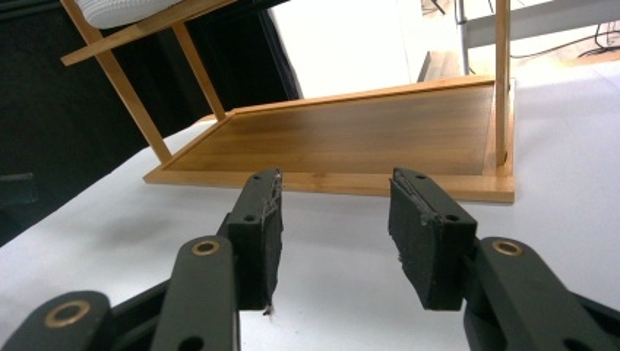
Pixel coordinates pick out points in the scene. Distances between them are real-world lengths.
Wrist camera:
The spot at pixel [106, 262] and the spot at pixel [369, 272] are 0.28 m apart.
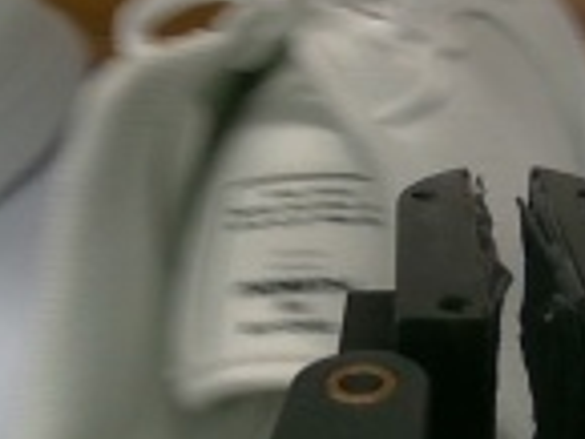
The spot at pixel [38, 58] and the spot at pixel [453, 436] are 0.31 m apart.
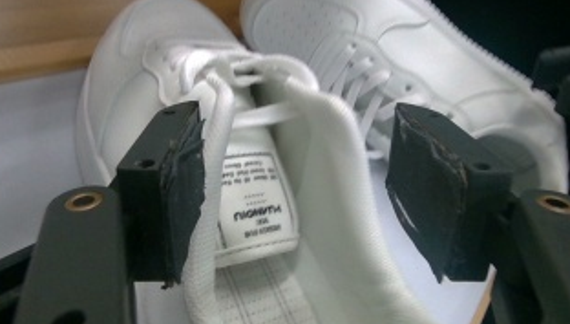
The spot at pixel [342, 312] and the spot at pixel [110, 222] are 0.12 m apart.
